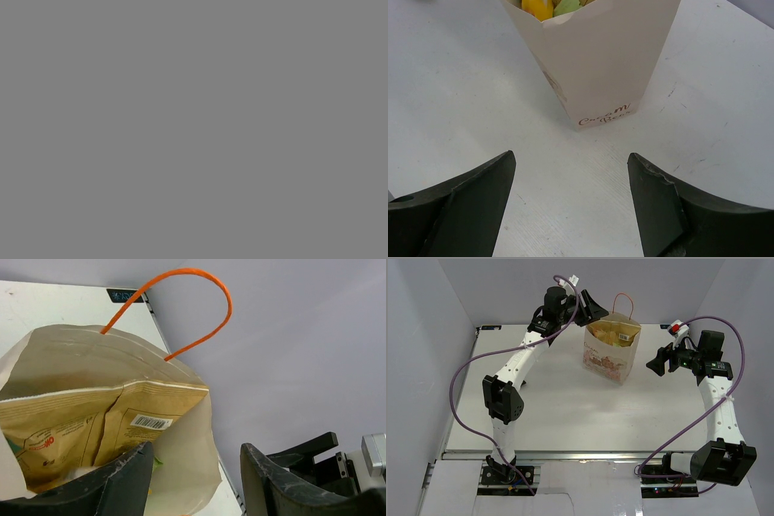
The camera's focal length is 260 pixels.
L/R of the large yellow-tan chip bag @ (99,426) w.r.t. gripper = left
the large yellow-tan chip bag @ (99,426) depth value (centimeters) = 25.5
